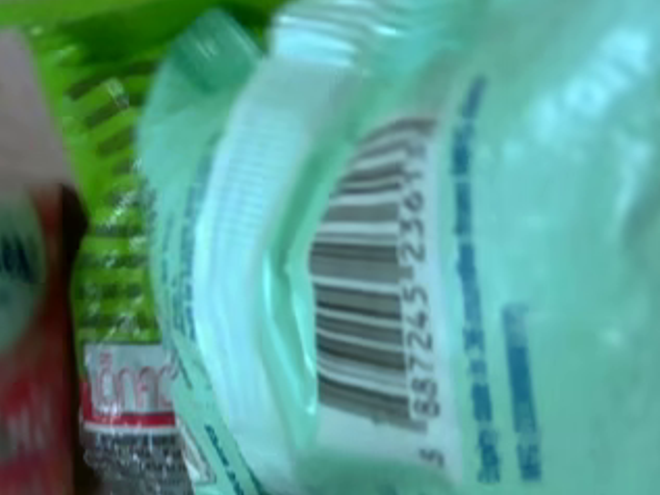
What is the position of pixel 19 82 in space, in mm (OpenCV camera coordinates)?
(-58, -31, 121)

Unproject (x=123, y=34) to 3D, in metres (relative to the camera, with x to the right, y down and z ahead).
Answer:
(-0.031, -0.032, 0.100)

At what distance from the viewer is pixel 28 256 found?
0.360 ft

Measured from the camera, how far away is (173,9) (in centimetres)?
9.7

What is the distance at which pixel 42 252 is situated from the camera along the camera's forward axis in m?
0.114

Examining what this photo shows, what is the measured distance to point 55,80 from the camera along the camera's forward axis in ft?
0.342

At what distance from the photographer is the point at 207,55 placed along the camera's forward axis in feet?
0.316

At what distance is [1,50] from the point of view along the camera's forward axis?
0.121 metres

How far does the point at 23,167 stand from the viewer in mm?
125

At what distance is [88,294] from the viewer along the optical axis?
0.109m

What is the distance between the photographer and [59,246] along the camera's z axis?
0.119m
